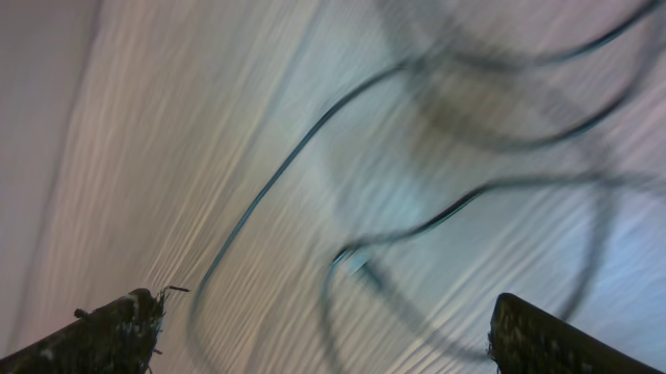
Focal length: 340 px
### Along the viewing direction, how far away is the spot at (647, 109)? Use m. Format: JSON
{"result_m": 0.217}

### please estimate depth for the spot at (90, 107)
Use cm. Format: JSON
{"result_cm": 31.1}

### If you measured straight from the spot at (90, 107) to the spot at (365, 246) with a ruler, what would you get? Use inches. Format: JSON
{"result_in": 11.1}

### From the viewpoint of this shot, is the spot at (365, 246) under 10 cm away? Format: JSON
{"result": false}

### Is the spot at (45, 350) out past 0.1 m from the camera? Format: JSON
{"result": false}

